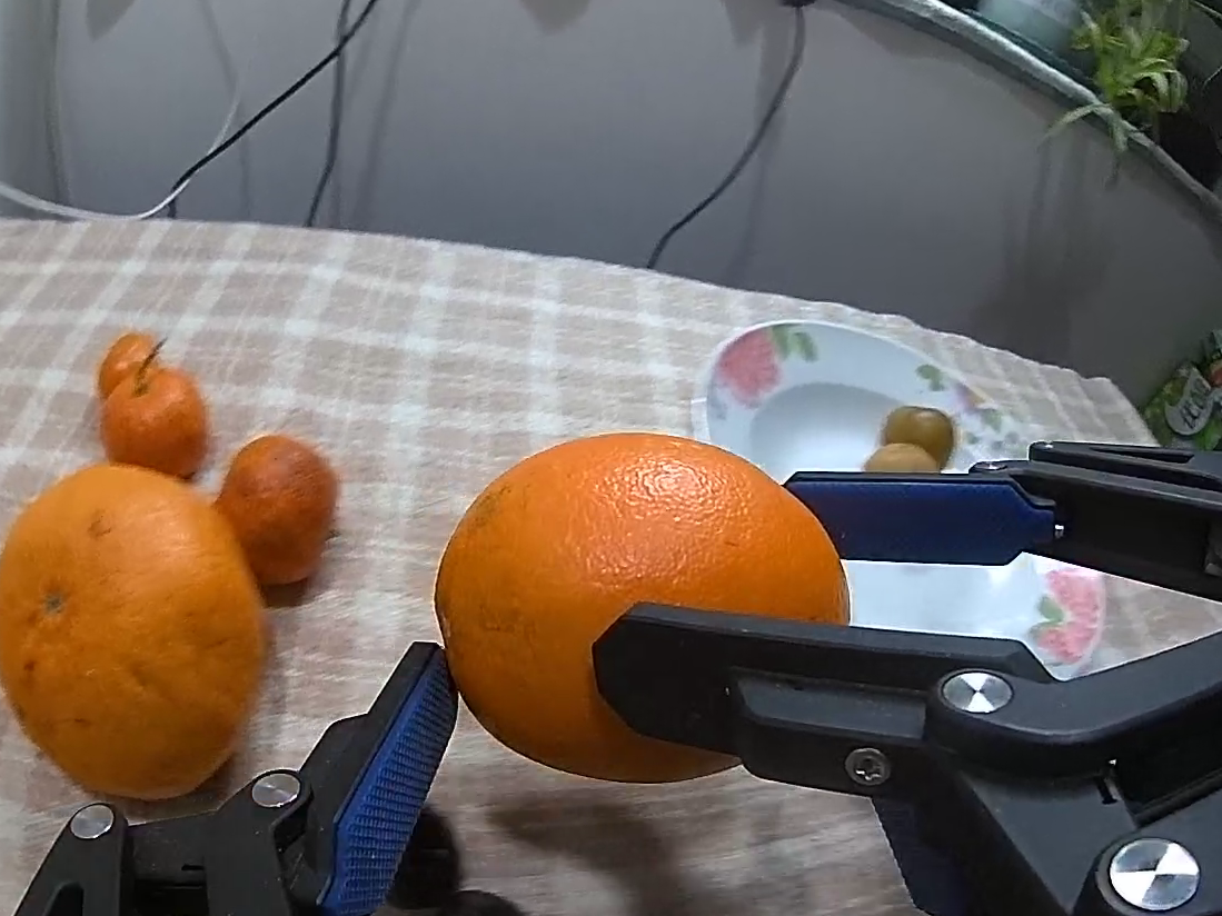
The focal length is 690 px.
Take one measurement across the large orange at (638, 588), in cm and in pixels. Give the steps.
True size ~ 6.0 cm
Endpoints: (513, 749), (740, 458)
Apparent size = sqrt((740 - 513)**2 + (749 - 458)**2) = 369 px
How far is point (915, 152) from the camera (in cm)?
46.0
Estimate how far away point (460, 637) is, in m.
0.100
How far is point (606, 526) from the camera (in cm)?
9.9
